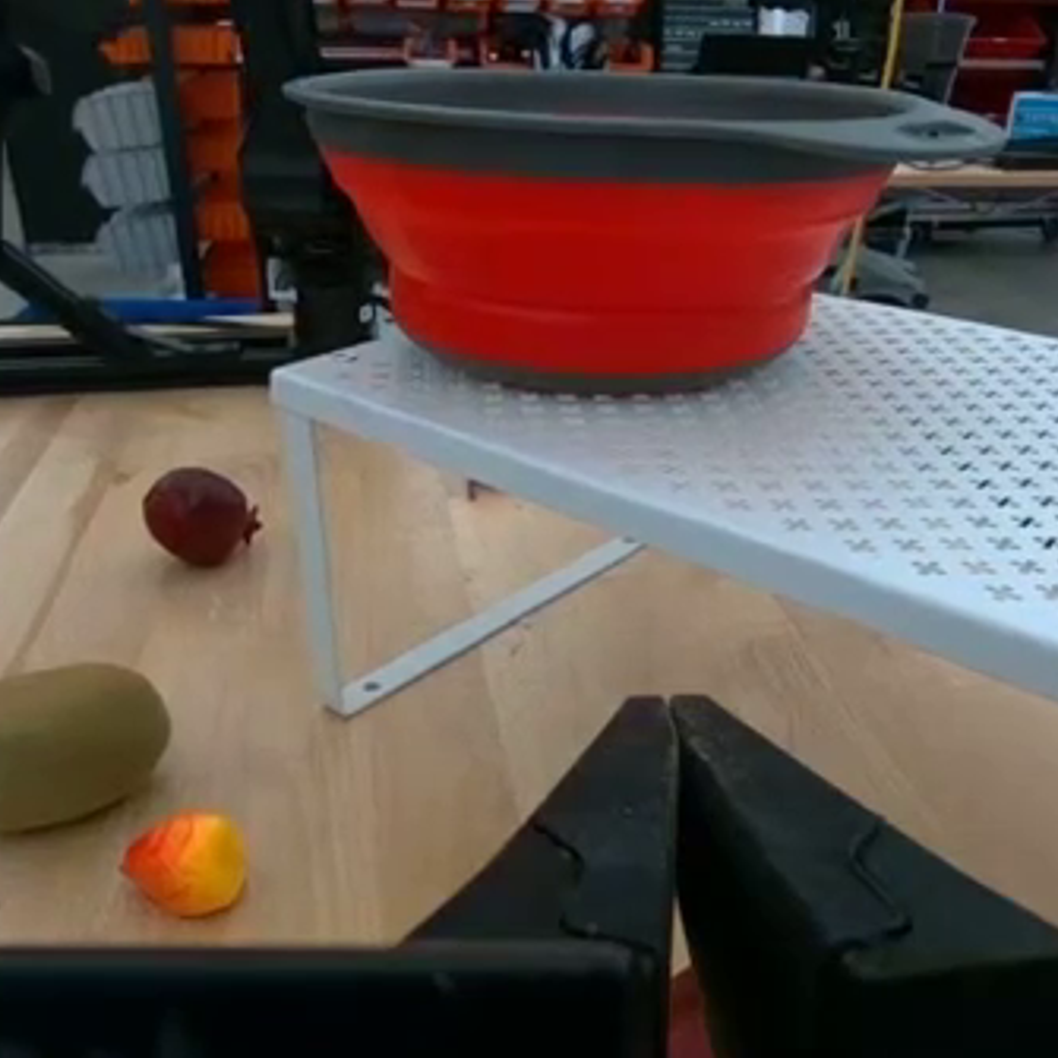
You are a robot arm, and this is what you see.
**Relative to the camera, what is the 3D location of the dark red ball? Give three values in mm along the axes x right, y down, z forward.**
(-171, -26, 478)

